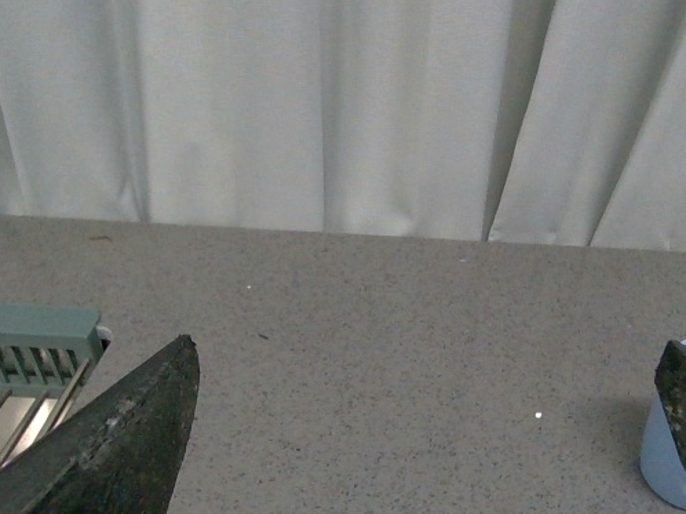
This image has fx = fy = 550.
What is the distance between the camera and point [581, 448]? 41.7 centimetres.
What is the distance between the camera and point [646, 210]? 61.3 centimetres.
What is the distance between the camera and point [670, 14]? 51.3 centimetres.
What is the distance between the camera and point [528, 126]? 56.2 centimetres.
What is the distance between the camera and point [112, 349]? 50.0 centimetres.
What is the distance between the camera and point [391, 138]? 59.4 centimetres.
